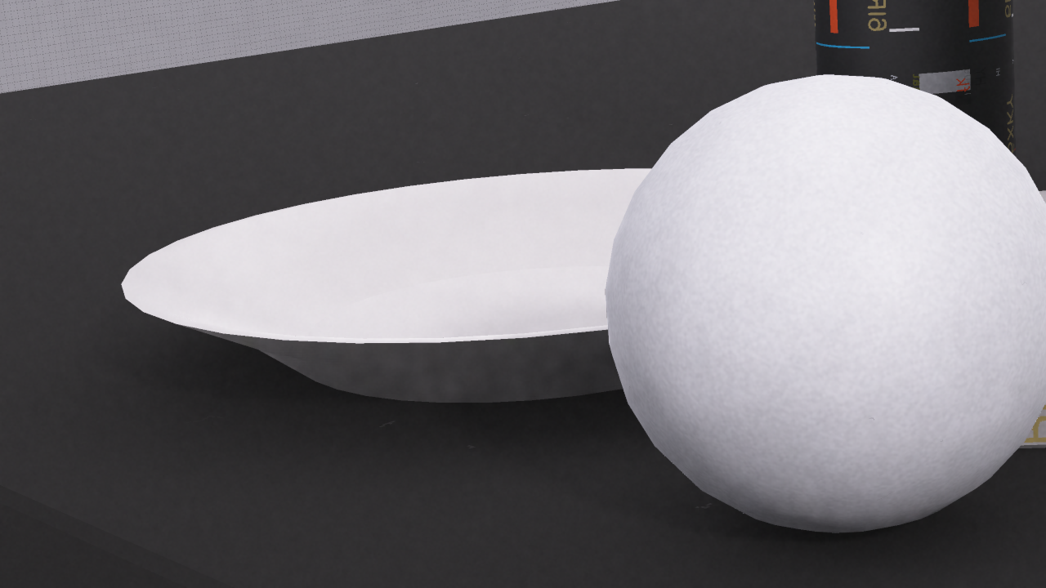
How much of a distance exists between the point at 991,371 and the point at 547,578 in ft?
0.227

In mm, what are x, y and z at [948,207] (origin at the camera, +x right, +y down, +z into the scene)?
(56, -11, 244)

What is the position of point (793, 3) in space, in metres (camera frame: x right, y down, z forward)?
(0.169, -0.181, 1.161)

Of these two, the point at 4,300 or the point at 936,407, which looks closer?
the point at 936,407

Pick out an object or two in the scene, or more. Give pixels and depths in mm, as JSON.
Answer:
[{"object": "ball", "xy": [833, 304], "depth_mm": 240}]

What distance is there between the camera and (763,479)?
253 millimetres

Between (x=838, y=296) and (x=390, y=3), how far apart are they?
325.7cm

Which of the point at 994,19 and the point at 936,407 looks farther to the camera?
the point at 994,19

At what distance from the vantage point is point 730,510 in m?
0.288

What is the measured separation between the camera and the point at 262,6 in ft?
10.496

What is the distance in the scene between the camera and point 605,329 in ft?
1.043

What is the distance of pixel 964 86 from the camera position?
46.3cm

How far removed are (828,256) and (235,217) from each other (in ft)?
1.173

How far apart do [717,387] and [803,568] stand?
0.108 ft

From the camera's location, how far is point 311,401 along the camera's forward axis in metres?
0.366

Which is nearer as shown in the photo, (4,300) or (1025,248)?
(1025,248)

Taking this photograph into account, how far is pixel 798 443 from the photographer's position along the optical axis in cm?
24.6

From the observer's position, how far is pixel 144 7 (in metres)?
3.004
